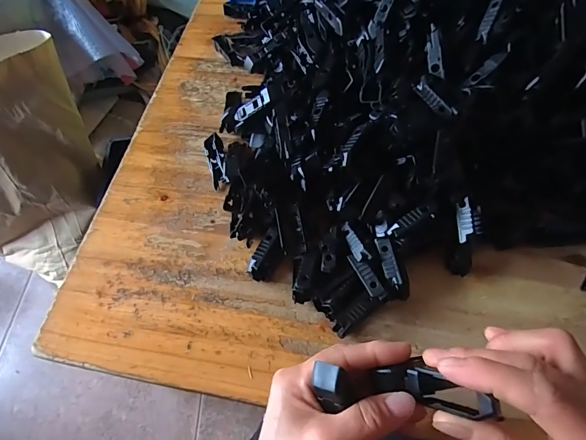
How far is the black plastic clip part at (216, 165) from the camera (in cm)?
40.0
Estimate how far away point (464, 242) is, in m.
0.304
